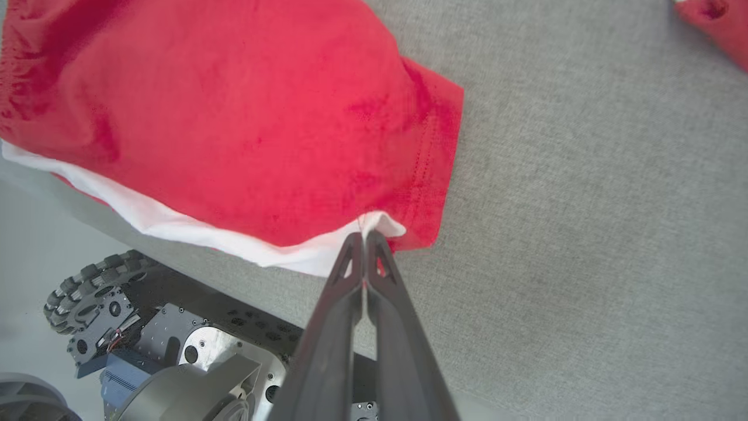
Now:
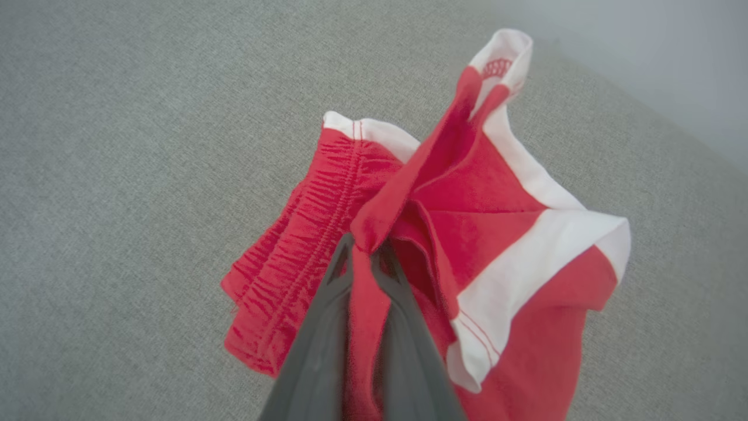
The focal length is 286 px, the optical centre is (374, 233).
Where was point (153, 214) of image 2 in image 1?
out of view
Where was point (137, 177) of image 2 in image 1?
out of view
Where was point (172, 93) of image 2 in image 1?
out of view
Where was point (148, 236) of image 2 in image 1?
out of view
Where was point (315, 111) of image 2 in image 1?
out of view
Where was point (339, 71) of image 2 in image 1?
out of view
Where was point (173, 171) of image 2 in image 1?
out of view
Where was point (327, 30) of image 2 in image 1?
out of view
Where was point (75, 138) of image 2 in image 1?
out of view
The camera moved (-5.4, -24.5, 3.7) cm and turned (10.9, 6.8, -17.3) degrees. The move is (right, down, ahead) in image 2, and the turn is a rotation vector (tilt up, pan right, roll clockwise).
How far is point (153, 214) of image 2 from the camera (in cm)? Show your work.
Match in image 1: out of view, so can't triangulate
Depth by eye ≈ 17.0 cm
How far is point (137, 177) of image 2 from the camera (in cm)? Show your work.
Match in image 1: out of view, so can't triangulate
Depth by eye ≈ 17.4 cm
